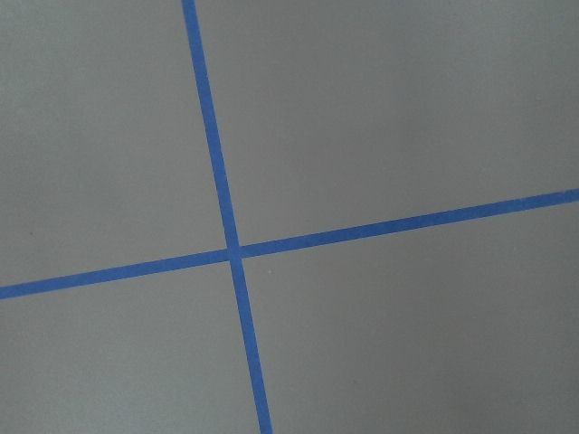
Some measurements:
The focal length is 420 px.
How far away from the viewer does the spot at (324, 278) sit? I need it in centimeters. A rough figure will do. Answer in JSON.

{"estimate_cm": 35}

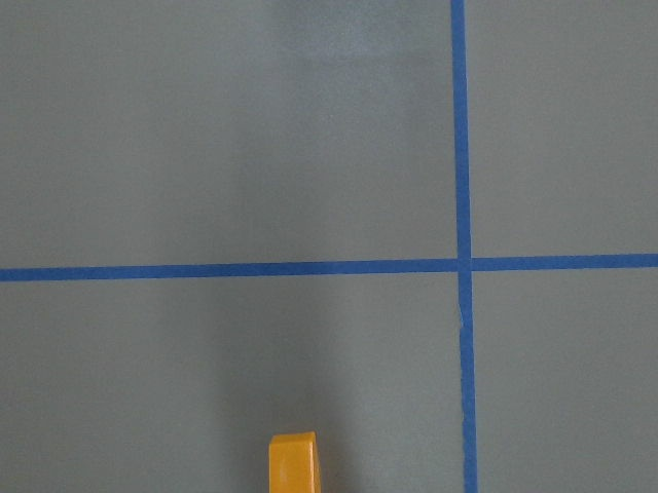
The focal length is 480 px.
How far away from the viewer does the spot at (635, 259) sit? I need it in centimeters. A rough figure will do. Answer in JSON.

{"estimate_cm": 34}

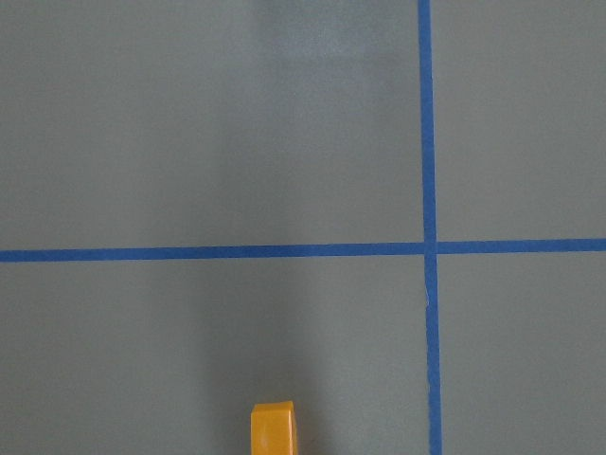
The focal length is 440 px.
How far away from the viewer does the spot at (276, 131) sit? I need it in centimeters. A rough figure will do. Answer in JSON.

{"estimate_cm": 36}

